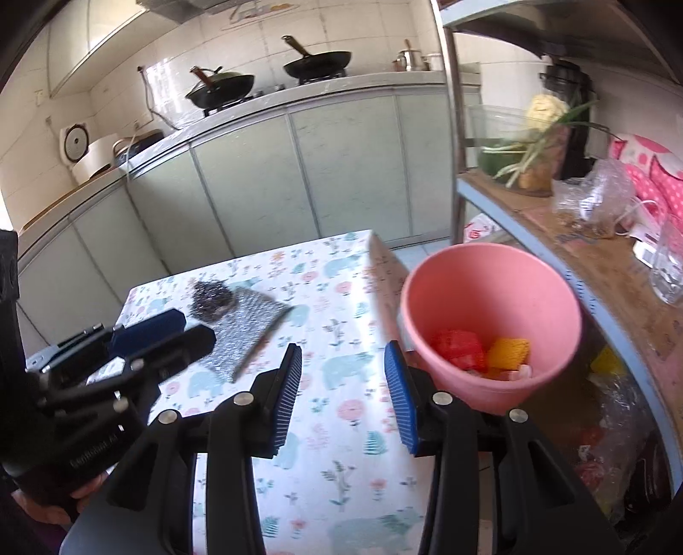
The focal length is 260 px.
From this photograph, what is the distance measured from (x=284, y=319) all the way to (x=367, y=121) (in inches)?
32.72

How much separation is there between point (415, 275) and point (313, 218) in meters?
0.81

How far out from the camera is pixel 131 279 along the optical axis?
81.1 centimetres

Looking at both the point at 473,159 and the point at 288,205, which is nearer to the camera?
the point at 473,159

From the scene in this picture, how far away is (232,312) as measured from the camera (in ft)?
1.10

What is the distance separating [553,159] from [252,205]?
99.5cm

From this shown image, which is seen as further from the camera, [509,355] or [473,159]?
[473,159]

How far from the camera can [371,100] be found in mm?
781

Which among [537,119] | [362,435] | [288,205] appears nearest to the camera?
[362,435]

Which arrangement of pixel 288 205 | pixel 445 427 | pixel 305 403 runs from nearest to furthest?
1. pixel 445 427
2. pixel 305 403
3. pixel 288 205

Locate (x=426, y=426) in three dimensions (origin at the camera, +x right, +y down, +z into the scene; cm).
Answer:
(2.5, 4.4, 6.8)

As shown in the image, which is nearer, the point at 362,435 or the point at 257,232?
the point at 362,435

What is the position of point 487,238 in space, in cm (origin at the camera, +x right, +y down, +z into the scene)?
(34.1, -10.2, 54.8)

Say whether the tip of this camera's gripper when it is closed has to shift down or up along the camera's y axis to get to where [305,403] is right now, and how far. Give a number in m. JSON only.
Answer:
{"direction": "down", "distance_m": 0.078}

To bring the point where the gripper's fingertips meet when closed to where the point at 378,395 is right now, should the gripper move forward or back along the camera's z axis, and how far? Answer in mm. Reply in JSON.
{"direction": "forward", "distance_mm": 84}

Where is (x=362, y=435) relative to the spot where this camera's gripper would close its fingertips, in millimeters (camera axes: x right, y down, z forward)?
(14, 91, 61)

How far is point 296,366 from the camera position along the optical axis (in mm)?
110

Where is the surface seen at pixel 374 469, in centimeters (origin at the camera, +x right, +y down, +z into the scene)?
(2.4, 14.5, 16.3)

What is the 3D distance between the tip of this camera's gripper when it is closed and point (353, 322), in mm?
166

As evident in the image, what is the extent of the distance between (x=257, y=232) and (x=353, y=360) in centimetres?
92.8

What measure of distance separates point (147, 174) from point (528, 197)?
1.26 m

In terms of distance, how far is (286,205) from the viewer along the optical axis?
1.00 metres

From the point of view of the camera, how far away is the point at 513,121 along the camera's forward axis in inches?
12.44

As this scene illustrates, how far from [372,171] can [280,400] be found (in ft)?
3.30

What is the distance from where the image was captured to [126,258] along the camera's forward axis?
2.617 feet

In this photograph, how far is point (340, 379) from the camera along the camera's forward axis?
24.1cm

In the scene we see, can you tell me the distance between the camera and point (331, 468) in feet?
0.56
